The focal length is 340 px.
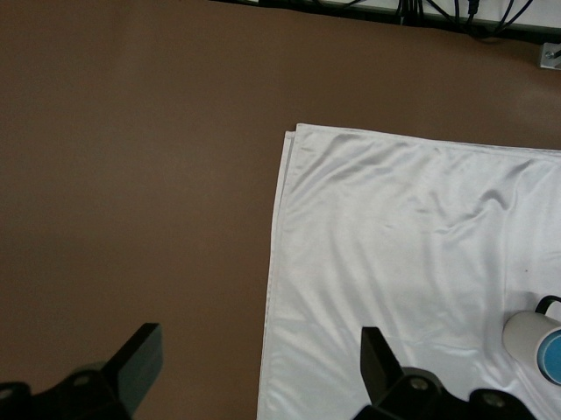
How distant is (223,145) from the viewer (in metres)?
0.588

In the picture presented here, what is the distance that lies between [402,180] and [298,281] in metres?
0.247

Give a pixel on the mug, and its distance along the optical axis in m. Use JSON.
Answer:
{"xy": [526, 332], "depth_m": 0.525}

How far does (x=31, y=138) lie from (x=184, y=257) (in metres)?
0.347

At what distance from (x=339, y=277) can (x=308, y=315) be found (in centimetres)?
8.4

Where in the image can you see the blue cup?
(555,357)

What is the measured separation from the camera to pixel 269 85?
582mm

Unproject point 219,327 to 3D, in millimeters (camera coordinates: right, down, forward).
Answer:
(-111, 200, 595)

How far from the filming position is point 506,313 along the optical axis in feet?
1.881

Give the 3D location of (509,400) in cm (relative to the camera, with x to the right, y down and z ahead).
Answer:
(6.3, 5.2, 9.4)

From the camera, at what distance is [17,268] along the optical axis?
0.603 metres

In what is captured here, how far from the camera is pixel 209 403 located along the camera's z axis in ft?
1.960

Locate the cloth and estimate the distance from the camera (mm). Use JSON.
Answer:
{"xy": [394, 227], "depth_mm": 578}

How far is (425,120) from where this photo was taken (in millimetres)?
572

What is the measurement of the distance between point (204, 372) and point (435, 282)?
43.1 cm

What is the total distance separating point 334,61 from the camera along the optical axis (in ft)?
1.893

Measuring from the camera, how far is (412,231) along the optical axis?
577mm
